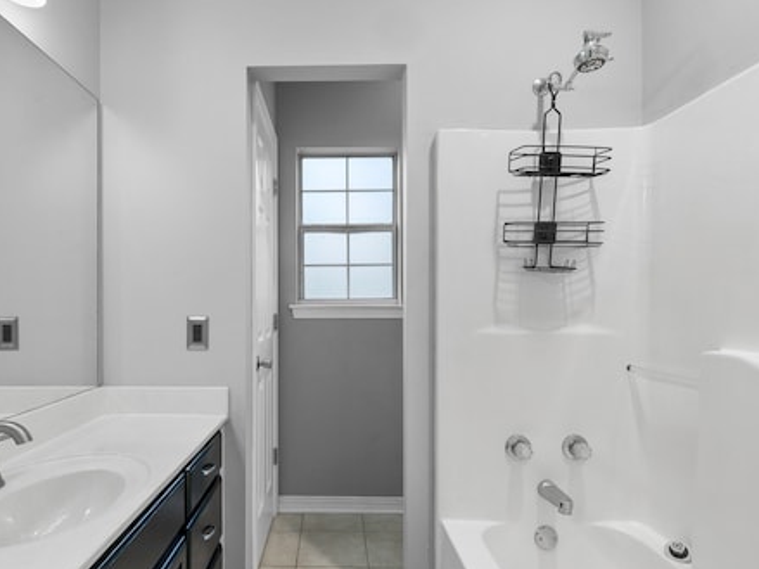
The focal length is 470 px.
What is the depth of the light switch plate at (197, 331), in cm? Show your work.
Edges: (197, 315), (197, 350)
Physical size ≈ 14.0 cm
Size in the image = 350 − 315 = 35 px
Depth = focal length × physical size / size in the image = 470 × 14.0 / 35 = 188.0 cm
